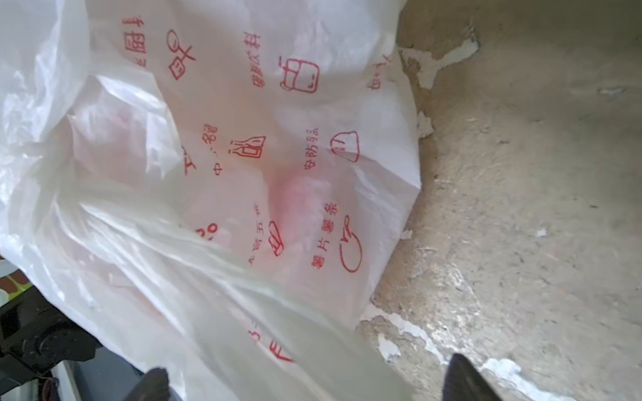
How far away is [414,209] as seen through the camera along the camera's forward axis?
8.19 inches

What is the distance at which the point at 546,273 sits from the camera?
172mm

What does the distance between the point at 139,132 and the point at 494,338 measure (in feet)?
0.61

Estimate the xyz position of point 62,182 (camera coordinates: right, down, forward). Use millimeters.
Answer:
(-80, -5, 98)

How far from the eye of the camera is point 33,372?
0.35 metres

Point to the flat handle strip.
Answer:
(216, 266)

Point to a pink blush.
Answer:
(291,196)

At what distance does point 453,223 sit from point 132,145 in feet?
0.53

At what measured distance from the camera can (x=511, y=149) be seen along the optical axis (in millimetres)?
177

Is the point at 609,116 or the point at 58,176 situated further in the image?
the point at 609,116

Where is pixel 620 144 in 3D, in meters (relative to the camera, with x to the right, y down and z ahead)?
(0.118, -0.021, 0.153)

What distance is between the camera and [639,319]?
0.508 feet

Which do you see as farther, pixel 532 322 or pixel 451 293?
pixel 451 293

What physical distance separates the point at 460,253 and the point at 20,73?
201mm

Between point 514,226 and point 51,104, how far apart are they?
194mm

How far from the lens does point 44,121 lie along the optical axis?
9.1 centimetres

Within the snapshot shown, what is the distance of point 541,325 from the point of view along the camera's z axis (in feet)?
0.58

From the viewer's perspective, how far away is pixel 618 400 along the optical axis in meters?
0.16

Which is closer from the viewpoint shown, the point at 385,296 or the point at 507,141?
the point at 507,141
